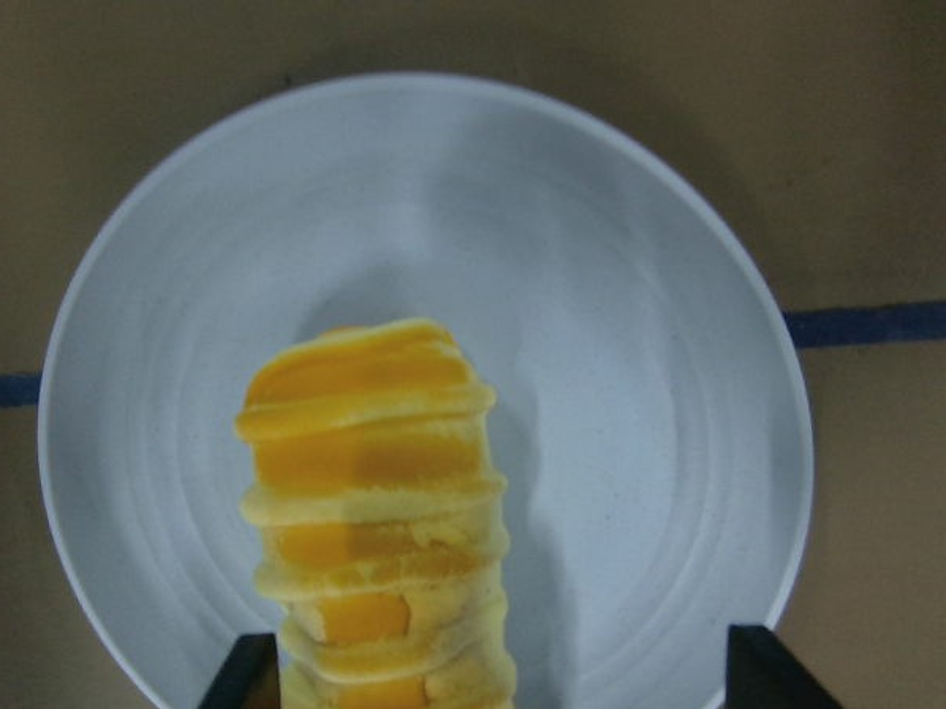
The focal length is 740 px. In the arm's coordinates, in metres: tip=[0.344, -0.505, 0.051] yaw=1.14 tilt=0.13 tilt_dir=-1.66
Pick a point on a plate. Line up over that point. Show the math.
Plate: pixel (473, 204)
Where the gripper would land: (500, 607)
Gap right in the image ≈ -0.007 m
Gap up in the image ≈ 0.097 m
Image right, in the arm's axes = (cos(yaw), sin(yaw)) = (cos(1.14), sin(1.14)) = (0.418, 0.909)
Image up, in the arm's axes = (-sin(yaw), cos(yaw)) = (-0.909, 0.418)
Move = gap right × image right + gap up × image up = -0.007 × (0.418, 0.909) + 0.097 × (-0.909, 0.418) = (-0.091, 0.034) m
Goal = tip + move = (0.344, -0.505) + (-0.091, 0.034) = (0.253, -0.471) m
Distance to move = √((-0.091)² + 0.034²) = 0.097 m
Lined up before the move (within 0.02 m)? 0.097 ≥ 0.02, so no
